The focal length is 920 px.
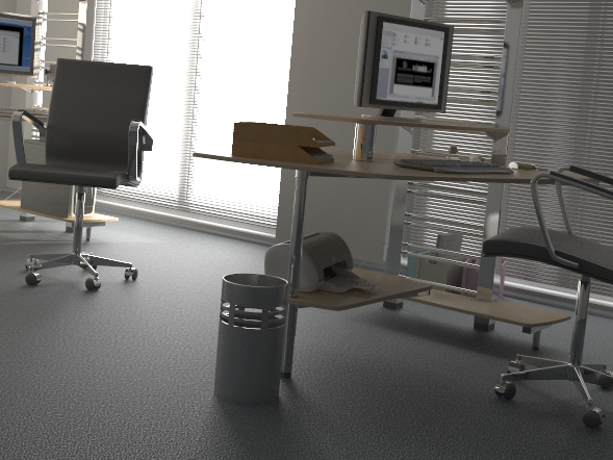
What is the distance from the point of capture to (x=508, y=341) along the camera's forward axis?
3.95m

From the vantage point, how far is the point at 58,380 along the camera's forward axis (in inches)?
115

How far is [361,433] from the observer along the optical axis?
2703 mm

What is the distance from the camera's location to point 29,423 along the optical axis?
254cm

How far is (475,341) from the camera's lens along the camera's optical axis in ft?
12.8

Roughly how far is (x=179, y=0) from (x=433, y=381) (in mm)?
4071

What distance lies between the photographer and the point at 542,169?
3.88 meters

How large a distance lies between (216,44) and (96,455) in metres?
4.33

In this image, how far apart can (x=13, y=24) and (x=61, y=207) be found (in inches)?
44.6

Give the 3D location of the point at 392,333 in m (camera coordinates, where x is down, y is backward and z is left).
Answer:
(0.43, -3.91, -0.36)

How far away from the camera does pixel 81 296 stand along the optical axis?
407cm

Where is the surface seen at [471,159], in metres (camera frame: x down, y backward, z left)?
(-0.30, -3.98, -0.71)

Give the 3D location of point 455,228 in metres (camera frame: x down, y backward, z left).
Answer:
(-0.01, -5.18, -0.83)

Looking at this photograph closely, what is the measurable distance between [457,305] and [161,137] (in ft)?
10.5

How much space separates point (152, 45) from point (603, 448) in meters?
4.78

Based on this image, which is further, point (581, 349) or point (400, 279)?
point (400, 279)

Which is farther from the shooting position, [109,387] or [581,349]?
[581,349]

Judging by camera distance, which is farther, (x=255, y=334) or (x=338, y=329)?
(x=338, y=329)

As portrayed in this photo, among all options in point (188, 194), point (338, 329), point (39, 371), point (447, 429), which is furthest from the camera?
point (188, 194)

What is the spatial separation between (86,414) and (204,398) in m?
0.39

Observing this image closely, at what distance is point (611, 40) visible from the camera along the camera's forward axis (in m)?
4.60

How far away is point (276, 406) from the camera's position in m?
2.87

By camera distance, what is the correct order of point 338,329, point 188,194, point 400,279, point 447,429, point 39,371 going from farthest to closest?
point 188,194 > point 338,329 > point 400,279 > point 39,371 > point 447,429
